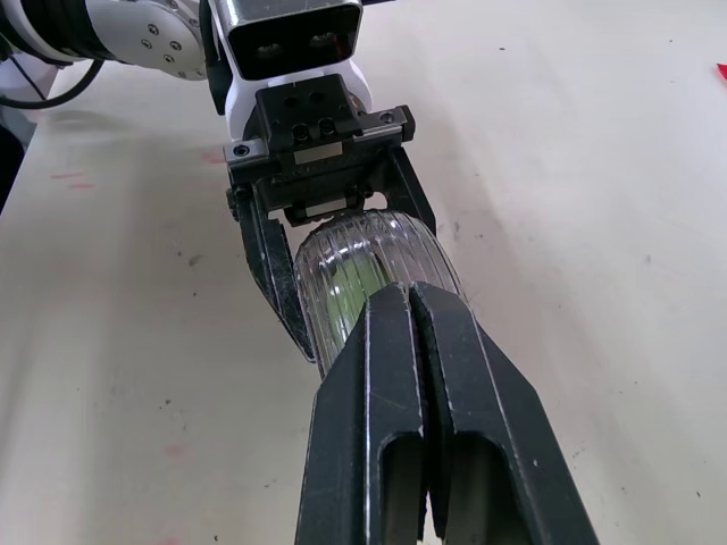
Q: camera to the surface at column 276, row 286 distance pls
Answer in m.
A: 0.150 m
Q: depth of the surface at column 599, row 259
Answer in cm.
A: 24.5 cm
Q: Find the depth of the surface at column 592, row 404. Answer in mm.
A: 202 mm
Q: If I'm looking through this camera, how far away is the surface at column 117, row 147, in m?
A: 0.313 m
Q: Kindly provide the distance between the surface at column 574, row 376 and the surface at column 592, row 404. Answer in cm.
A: 1.5 cm
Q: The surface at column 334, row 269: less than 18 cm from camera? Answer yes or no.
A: yes
